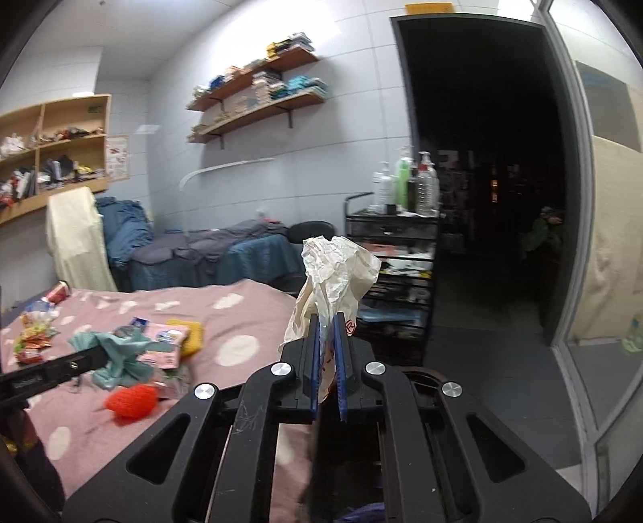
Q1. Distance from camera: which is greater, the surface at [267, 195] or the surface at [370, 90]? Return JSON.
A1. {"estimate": "surface at [267, 195]"}

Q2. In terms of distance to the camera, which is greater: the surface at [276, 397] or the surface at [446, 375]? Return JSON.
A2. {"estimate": "surface at [446, 375]"}

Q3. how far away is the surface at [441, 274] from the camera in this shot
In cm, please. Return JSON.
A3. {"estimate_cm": 241.4}

